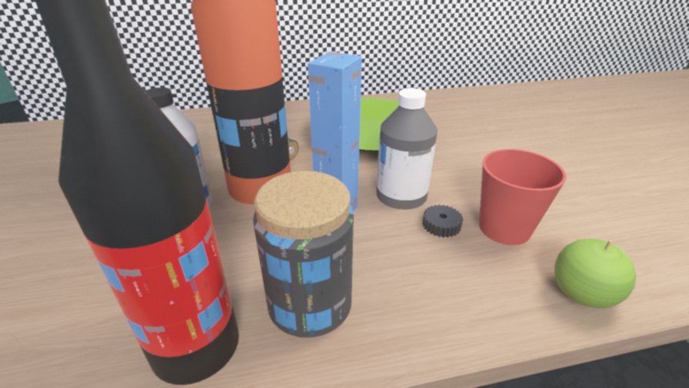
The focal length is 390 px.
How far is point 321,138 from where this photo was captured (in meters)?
0.423

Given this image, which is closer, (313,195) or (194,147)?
(313,195)

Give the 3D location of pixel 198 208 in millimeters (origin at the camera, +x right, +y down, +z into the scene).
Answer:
(-94, 9, 254)

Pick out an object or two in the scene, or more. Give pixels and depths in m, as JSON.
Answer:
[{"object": "jar", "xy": [305, 251], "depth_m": 0.288}, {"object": "gear", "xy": [442, 221], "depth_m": 0.468}, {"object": "cup", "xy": [513, 203], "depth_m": 0.414}, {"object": "box", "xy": [336, 117], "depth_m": 0.401}]

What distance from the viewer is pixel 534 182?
464 mm

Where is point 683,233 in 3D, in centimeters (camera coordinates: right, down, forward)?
(40.6, 4.7, 47.3)

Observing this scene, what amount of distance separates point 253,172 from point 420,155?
204mm

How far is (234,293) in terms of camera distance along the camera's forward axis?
39.6 cm

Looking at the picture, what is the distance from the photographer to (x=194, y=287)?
10.67 inches

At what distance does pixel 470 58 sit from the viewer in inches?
38.82

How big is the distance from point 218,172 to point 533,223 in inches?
16.70

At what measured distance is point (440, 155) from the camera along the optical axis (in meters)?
0.623

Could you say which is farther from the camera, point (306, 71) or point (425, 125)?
point (306, 71)

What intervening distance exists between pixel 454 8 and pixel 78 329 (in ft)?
3.019

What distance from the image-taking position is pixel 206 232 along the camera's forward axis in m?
0.269

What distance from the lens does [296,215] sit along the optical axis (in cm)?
28.8

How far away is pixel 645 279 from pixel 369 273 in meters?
0.289

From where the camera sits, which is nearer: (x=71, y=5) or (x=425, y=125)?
(x=71, y=5)
